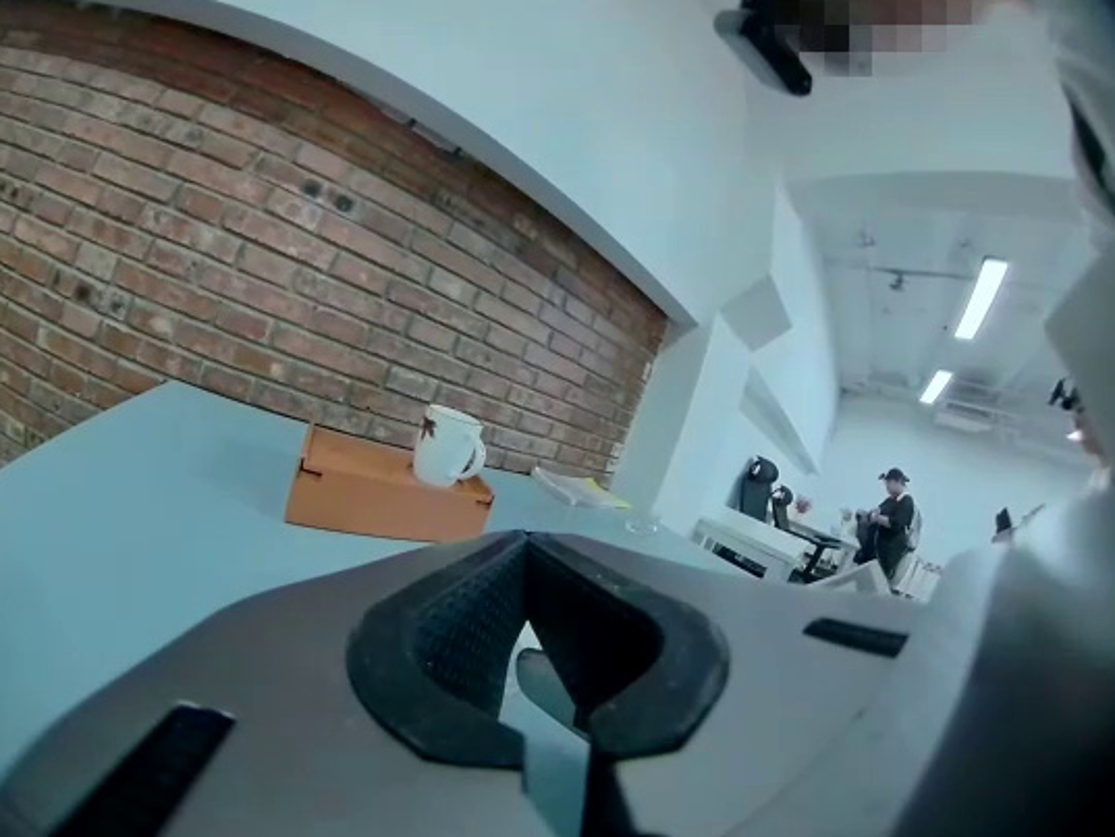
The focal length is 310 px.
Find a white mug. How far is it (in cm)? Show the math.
Position in the image: (449, 445)
Edges: (416, 445), (484, 445)
Size in the image = 484 - 416 = 68 px
True size ≈ 8.3 cm
Depth = focal length · true size / size in the image = 310 · 8.3 / 68 = 37.8 cm
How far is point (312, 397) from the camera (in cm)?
56.0
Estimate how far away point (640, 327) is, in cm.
101.5
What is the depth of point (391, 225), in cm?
58.1
